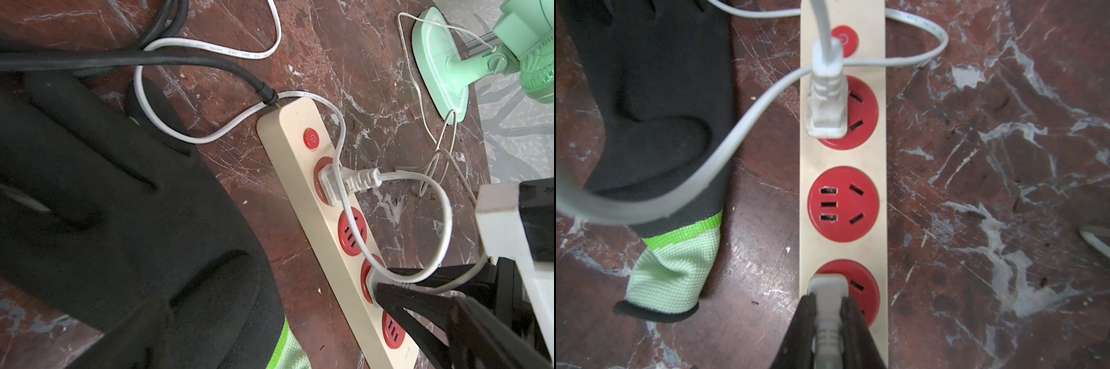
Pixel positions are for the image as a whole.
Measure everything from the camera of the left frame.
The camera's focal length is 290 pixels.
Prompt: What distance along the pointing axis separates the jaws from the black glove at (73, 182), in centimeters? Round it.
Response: 5 cm

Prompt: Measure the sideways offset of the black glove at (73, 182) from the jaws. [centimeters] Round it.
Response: left by 10 cm

